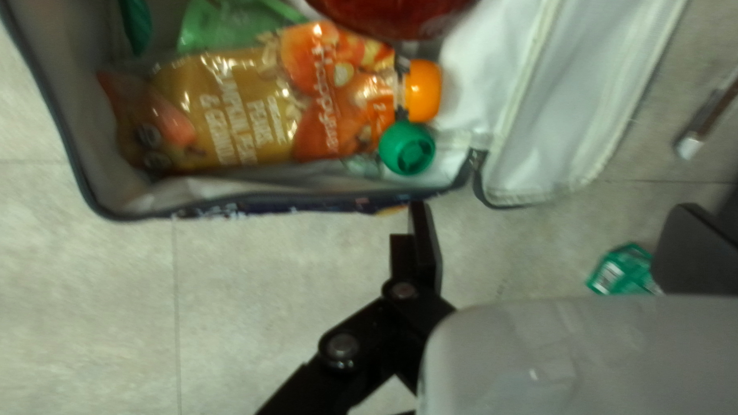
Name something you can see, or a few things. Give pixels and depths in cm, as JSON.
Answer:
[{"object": "green cap", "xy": [406, 148], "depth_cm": 23.5}, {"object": "green packet", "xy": [230, 23], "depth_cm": 19.5}, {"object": "bag", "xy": [259, 202], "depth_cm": 19.0}, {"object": "orange pouch", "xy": [230, 116], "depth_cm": 20.0}, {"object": "orange cap", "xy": [422, 90], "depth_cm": 21.7}]

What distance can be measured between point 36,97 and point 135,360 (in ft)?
0.651

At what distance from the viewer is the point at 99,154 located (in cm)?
15.5

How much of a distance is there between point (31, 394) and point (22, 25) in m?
0.285

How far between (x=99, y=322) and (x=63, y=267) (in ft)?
0.165

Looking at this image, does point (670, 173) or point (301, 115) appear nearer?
point (301, 115)

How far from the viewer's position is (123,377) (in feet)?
1.022

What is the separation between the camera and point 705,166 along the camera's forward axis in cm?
45.5

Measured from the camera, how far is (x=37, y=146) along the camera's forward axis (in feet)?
0.707

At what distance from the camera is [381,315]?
0.352 feet

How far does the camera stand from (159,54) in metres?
0.189

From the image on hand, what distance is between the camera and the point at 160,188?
0.178 meters

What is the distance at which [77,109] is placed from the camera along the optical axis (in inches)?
5.64

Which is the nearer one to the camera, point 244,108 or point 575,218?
point 244,108

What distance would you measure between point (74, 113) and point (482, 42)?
0.626 feet

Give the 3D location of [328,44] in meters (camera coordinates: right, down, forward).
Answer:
(-0.020, -0.080, 0.204)

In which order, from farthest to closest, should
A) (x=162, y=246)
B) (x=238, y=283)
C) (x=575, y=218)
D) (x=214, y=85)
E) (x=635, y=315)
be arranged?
(x=575, y=218) → (x=238, y=283) → (x=162, y=246) → (x=214, y=85) → (x=635, y=315)

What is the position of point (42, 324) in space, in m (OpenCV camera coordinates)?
(-0.211, 0.076, 0.266)
